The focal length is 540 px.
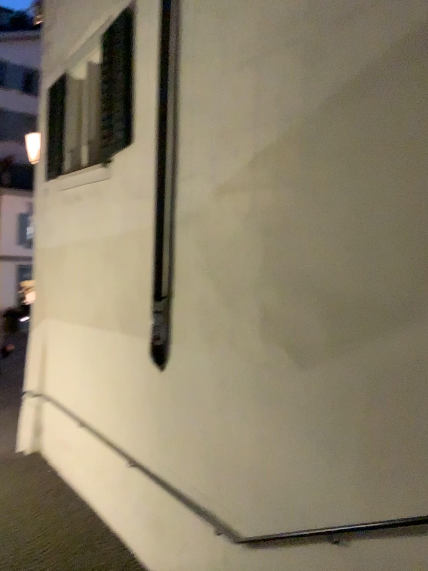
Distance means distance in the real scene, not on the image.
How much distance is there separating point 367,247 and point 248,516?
1.98 metres

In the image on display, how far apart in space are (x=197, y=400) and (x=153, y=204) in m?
1.82

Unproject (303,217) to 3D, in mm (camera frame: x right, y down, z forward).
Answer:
(516, -393, 3125)

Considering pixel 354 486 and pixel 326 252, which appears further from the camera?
pixel 326 252

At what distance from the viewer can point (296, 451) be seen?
317cm

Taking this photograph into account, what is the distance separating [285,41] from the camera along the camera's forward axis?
323cm

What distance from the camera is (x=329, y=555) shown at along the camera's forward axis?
289 centimetres

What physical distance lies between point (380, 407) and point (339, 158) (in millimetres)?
1284

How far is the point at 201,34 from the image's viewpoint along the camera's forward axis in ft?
13.5

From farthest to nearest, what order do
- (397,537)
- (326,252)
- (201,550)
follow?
(201,550)
(326,252)
(397,537)

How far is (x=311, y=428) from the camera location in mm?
3056

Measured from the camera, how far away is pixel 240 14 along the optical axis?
3655 millimetres

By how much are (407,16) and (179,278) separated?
259 cm

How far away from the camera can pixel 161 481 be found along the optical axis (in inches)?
184

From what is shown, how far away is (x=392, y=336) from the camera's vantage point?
2575mm

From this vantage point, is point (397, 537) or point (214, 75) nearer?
point (397, 537)

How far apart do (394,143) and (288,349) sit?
1320mm

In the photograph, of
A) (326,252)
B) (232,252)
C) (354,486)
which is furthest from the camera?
(232,252)

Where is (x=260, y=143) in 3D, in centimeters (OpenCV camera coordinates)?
(30, -91, 346)

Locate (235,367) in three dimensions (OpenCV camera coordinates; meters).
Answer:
(0.14, 0.56, 3.72)

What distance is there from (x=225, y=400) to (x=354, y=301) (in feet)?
4.65

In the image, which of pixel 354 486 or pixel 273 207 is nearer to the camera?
pixel 354 486

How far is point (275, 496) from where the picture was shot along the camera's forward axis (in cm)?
332
